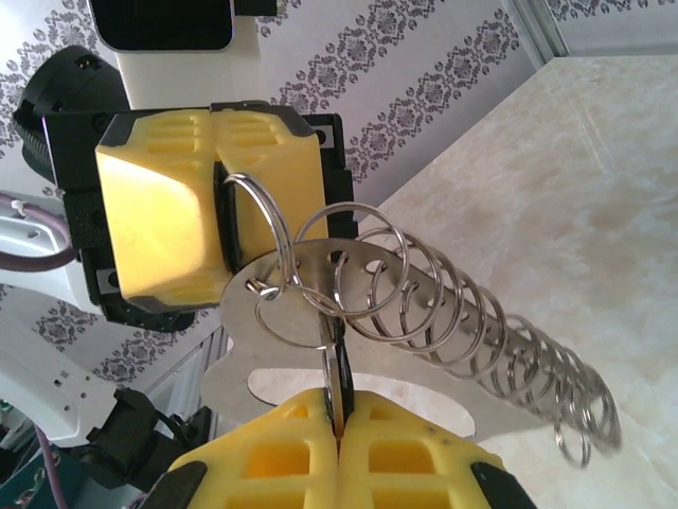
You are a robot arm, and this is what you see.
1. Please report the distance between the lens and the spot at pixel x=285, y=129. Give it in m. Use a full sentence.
From the viewpoint of this photo, the spot at pixel x=285, y=129 is 0.105 meters away.
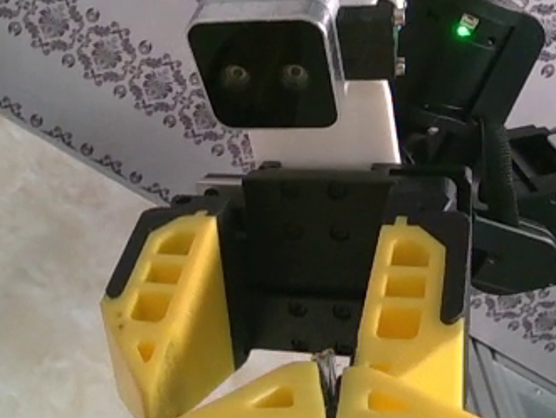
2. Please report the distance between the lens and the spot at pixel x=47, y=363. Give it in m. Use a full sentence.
From the viewpoint of this photo, the spot at pixel x=47, y=363 is 0.438 meters away.
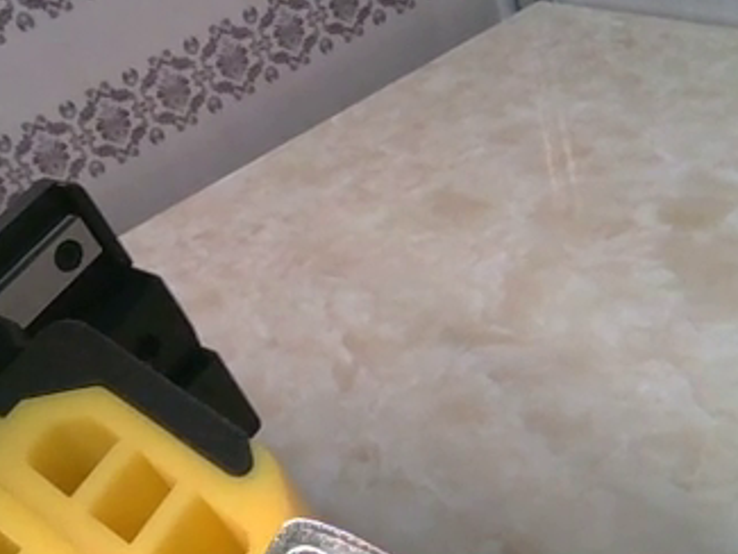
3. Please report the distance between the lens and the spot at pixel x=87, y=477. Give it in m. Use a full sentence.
From the viewpoint of this photo, the spot at pixel x=87, y=477 is 0.113 meters away.
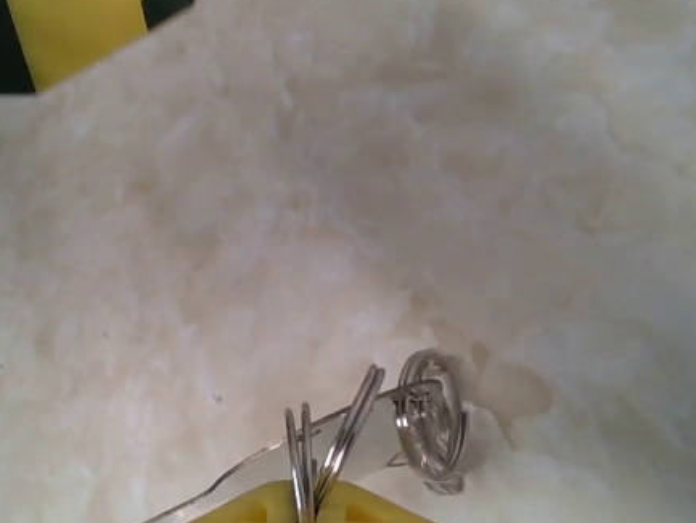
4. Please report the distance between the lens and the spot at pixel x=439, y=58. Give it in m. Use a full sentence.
From the viewpoint of this photo, the spot at pixel x=439, y=58 is 0.355 meters away.
